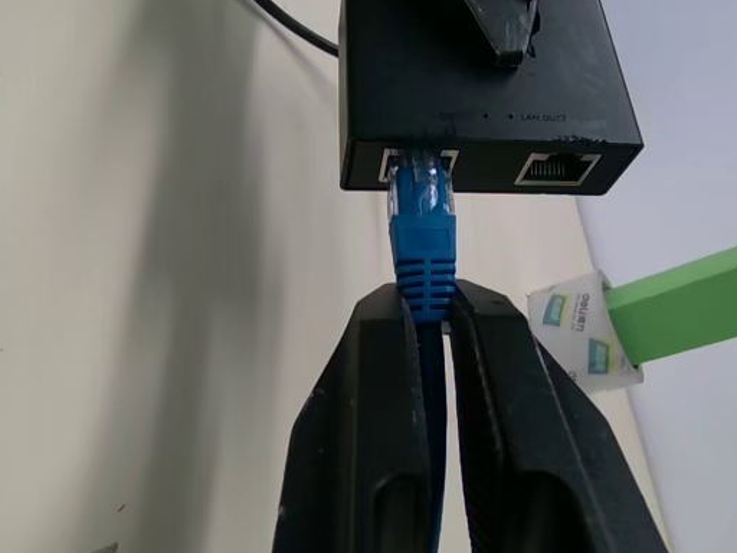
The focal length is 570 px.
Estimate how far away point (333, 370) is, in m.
0.082
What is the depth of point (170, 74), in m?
0.192
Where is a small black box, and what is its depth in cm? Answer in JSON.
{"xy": [540, 127], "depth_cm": 10.4}
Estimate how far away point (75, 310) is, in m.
0.133
